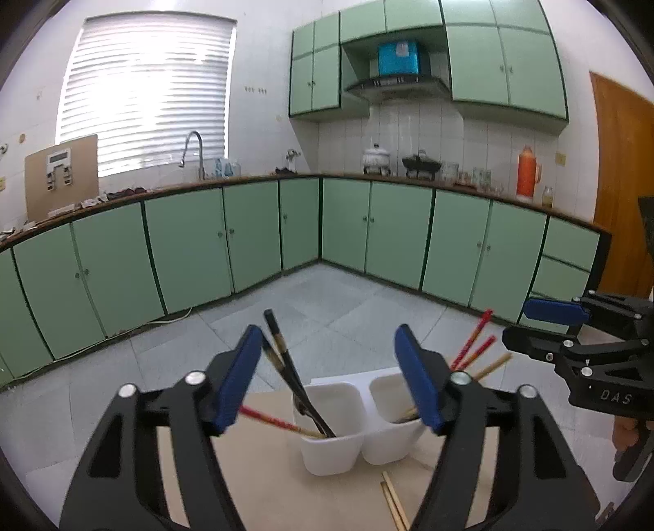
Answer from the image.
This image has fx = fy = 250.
### Which of these is closer to the viewer: pixel (230, 74) or the white two-compartment holder at (330, 453)?
(1) pixel (230, 74)
(2) the white two-compartment holder at (330, 453)
2

### What's the camera's distance to pixel (534, 349)?
(1) 9.8 cm
(2) 6.5 cm
1

### Give me the difference in range between pixel (153, 292) and pixel (133, 232), the first being farther.
(1) 24.9 cm
(2) 16.5 cm
2

### How far is pixel (461, 258) from me, looking through this camera?
(1) 606.0 cm
(2) 292.0 cm
(3) 140.7 cm
(4) 67.8 cm
3

